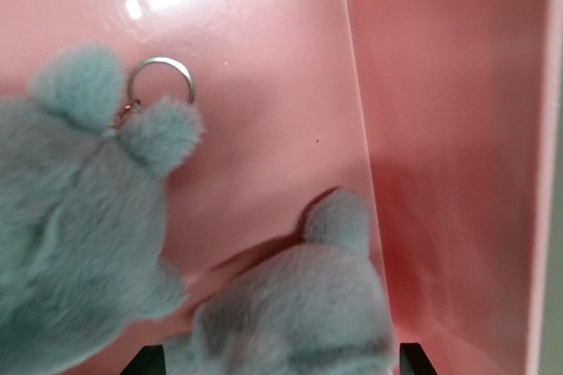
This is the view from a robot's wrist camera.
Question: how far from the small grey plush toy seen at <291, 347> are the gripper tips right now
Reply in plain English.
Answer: Measured at the fingertips, my distance to the small grey plush toy seen at <291, 347> is 2.9 cm.

